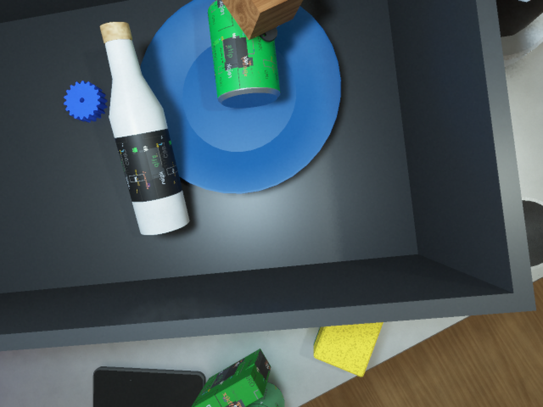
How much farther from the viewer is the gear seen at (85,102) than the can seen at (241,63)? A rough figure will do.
approx. 8 cm
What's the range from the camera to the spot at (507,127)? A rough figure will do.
approx. 24 cm
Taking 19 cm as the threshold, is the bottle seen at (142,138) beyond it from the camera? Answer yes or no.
yes
